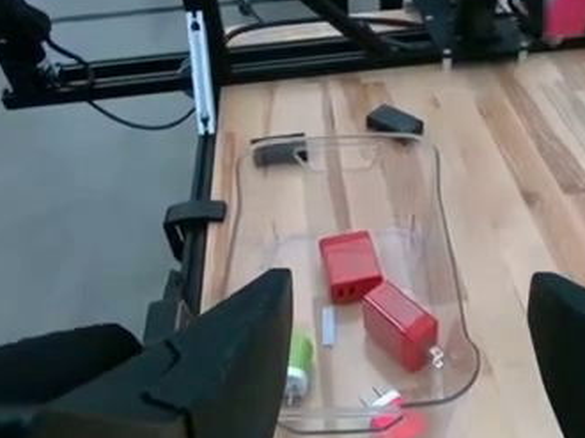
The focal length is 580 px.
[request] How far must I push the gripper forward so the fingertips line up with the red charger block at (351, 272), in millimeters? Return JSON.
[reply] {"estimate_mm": 340}
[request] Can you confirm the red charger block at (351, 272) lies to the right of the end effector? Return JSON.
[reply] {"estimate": false}
